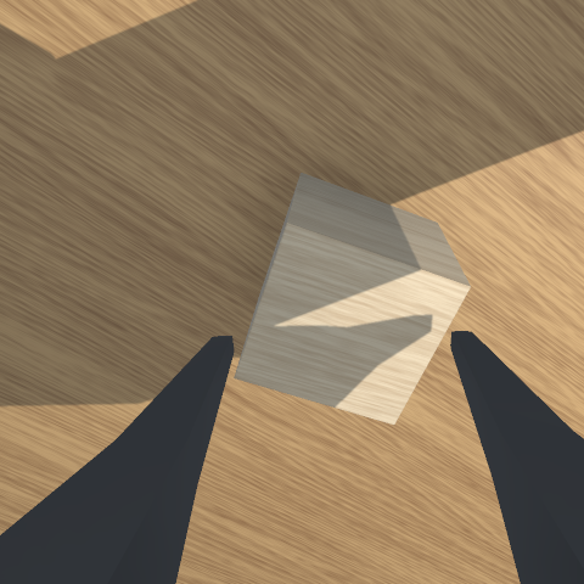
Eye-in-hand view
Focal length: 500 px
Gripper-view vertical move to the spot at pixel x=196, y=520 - Down.
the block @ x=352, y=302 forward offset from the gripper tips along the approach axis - 0.015 meters.
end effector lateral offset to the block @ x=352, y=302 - 0.004 meters to the right.
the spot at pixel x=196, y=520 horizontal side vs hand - Left.
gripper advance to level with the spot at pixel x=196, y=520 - 0.081 meters.
